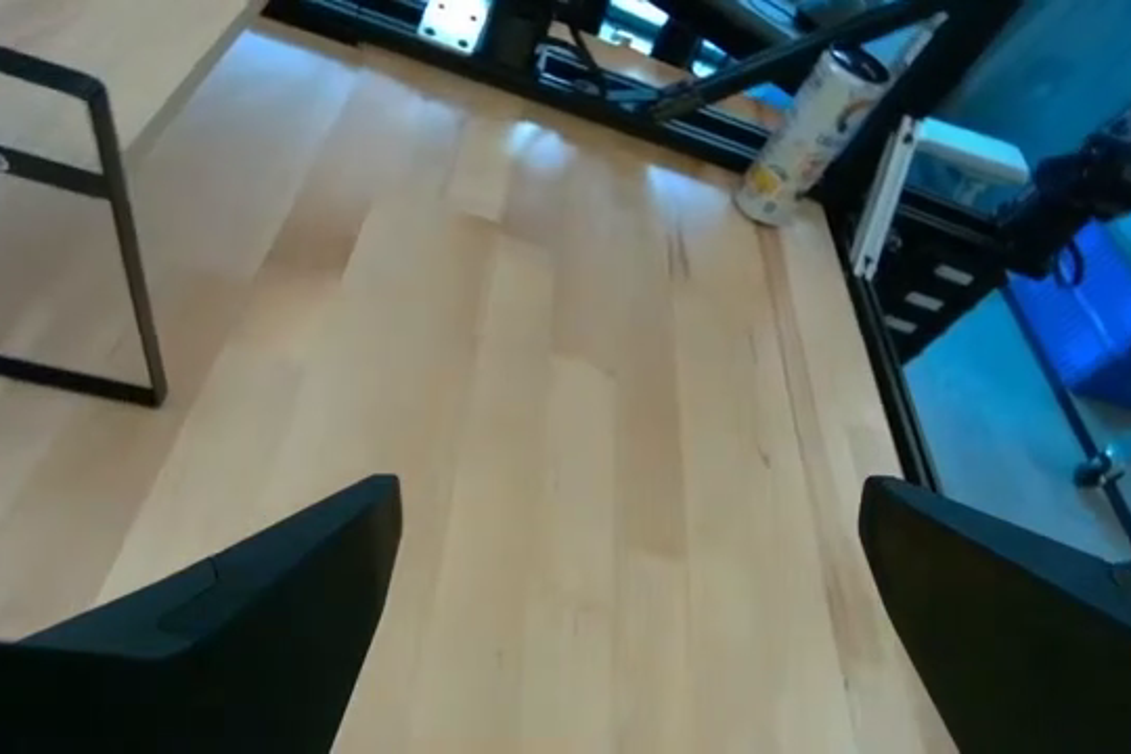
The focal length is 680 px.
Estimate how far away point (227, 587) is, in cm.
6.7
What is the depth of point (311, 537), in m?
0.08
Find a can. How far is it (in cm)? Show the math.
Position in the image: (845, 84)
Edge pixels: (786, 119), (836, 154)
Size in pixels = √((836 - 786)² + (154 - 119)²) = 61 px
Actual size ≈ 5.2 cm
Depth = focal length · actual size / size in pixels = 680 · 5.2 / 61 = 58.0 cm
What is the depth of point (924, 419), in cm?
191.4
